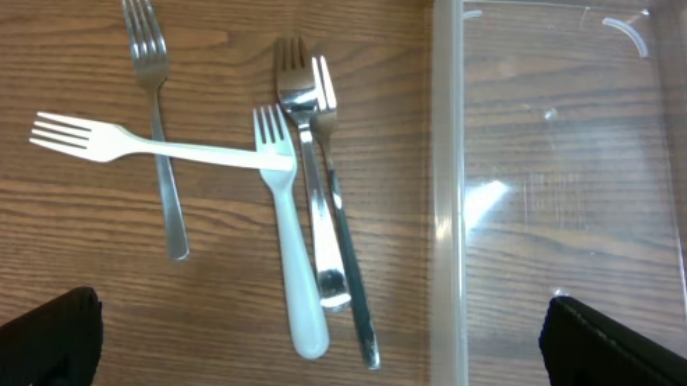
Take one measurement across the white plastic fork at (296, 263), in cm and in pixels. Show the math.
Actual size ≈ 16.5 cm
Edges: (267, 106), (314, 358)
Apparent size = √((314 − 267)² + (358 − 106)²) = 256 px
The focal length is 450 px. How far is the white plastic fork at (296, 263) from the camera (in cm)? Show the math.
Distance from the camera = focal length × actual size ÷ apparent size = 450 × 16.5 ÷ 256 = 29.0 cm
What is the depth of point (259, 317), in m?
0.282
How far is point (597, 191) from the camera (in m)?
0.301
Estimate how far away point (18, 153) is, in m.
0.307
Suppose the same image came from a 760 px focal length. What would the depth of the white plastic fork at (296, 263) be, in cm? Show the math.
Distance from the camera = focal length × actual size ÷ apparent size = 760 × 16.5 ÷ 256 = 49.0 cm
